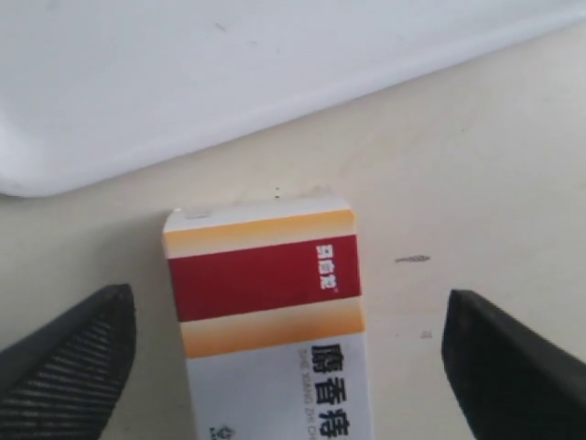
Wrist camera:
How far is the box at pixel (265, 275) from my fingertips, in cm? About 2.2 cm.
